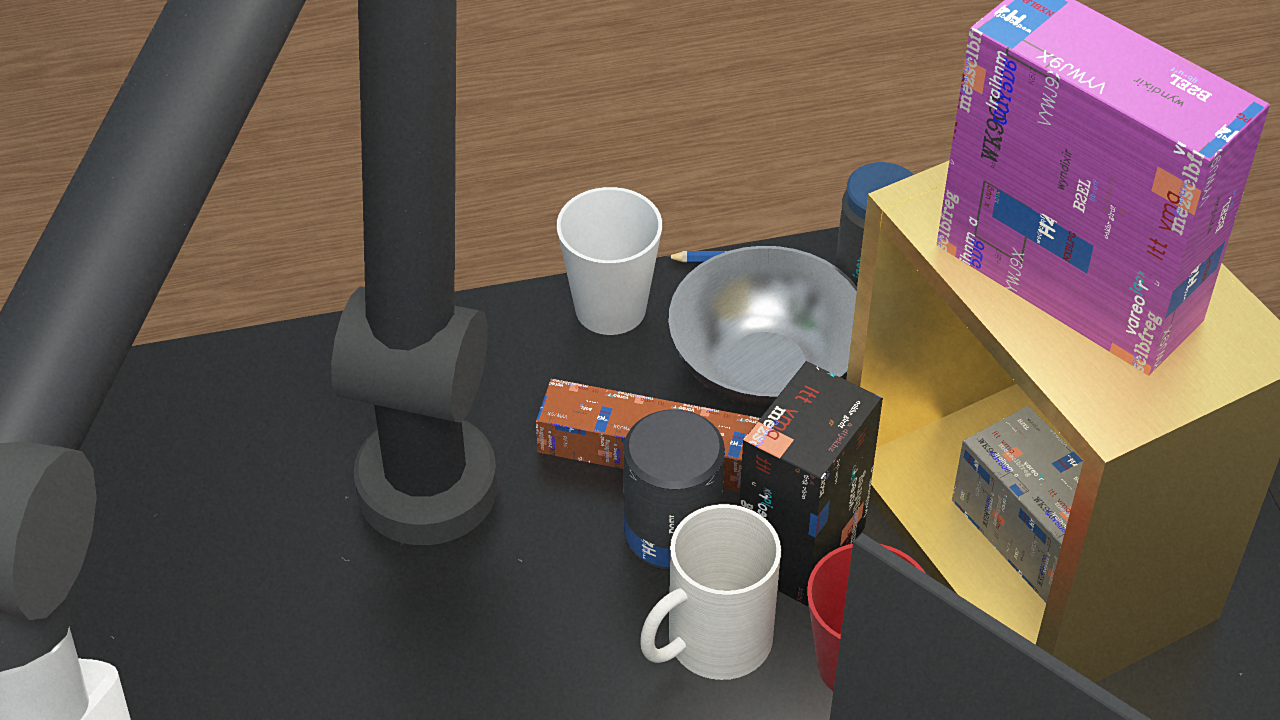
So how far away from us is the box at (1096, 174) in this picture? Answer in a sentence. It's roughly 128 centimetres from the lens.
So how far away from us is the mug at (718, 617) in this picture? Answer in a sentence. It's roughly 149 centimetres from the lens.
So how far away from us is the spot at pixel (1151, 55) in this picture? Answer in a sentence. It's roughly 126 centimetres from the lens.
